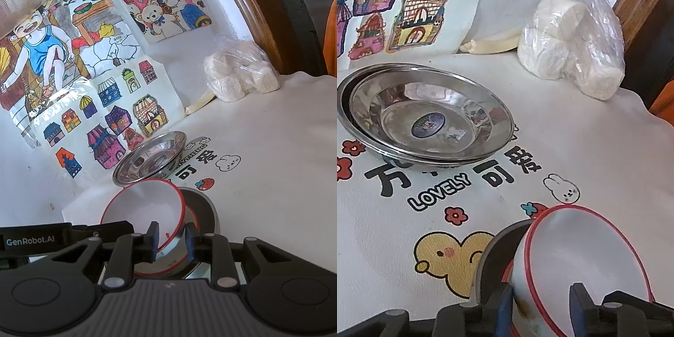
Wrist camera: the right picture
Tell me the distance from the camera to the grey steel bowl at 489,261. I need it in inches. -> Approximately 6.9 inches.
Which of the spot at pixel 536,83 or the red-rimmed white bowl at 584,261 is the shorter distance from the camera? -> Going with the red-rimmed white bowl at 584,261.
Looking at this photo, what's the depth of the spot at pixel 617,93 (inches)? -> Depth: 25.6 inches.
